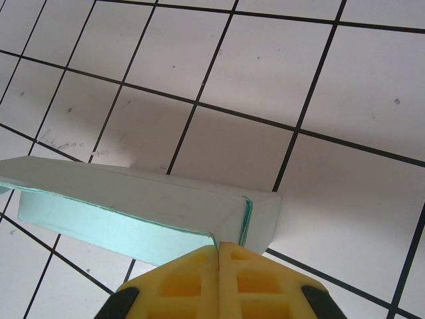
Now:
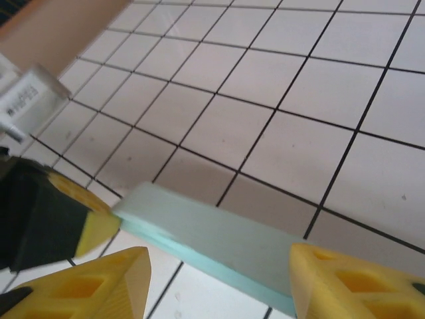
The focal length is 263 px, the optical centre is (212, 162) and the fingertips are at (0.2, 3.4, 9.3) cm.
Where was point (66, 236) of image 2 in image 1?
out of view
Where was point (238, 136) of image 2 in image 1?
[190, 57]
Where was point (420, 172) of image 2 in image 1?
[417, 64]
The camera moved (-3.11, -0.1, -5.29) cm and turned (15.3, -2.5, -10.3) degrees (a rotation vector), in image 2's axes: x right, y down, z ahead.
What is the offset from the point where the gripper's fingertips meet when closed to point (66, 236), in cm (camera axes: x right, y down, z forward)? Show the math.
In image 1: out of view, so can't triangulate
Depth ≈ 17.1 cm
Right of the camera = (x − centre x) × depth / focal length = (66 − 212) × 17.1 / 263 = -9.5 cm
Down from the camera = (y − centre y) × depth / focal length = (236 − 162) × 17.1 / 263 = 4.8 cm
Offset = (right, down, depth) − fingertips = (-9.5, 4.8, 17.1) − (0.2, 3.4, 9.3) = (-9.7, 1.4, 7.8) cm
Would closing now pinch that exact spot? no
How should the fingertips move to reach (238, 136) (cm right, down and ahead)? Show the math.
In image 1: (190, 57)
Lens distortion: small
With the camera's turn undone = (190, 57) rotated by (-15.3, 2.5, 10.3) degrees = (214, 131)
Shift in x = 214 − 238 = -24 px
Pixels from centre = 214 − 212 = 2 px
Depth = (focal length × move right − pixels from centre × move ahead) / shift = (263 × (-3.11) − 2 × (-5.29)) / (-24) = (-817.93 − (-10.58)) / (-24) = -807.35 / (-24) = 33.6 cm
Right of the camera = (x − centre x) × depth / focal length = (238 − 212) × 33.6 / 263 = 3.3 cm
Down from the camera = (y − centre y) × depth / focal length = (136 − 162) × 33.6 / 263 = -3.3 cm
Offset = (right, down, depth) − fingertips = (3.3, -3.3, 33.6) − (0.2, 3.4, 9.3) = (3.1, -6.7, 24.3) cm
Would closing now pinch that exact spot? no
